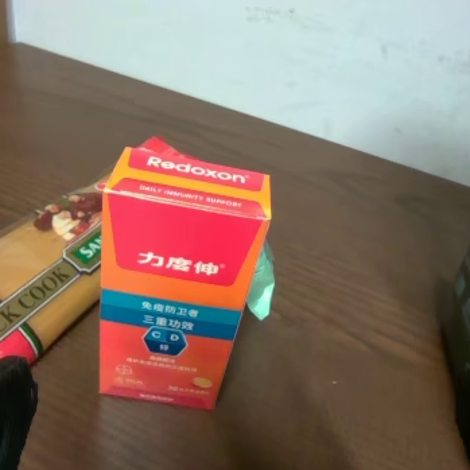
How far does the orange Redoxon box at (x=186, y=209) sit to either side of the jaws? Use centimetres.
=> 2.3 centimetres left
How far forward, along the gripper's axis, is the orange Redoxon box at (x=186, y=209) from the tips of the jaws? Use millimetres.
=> 90 millimetres
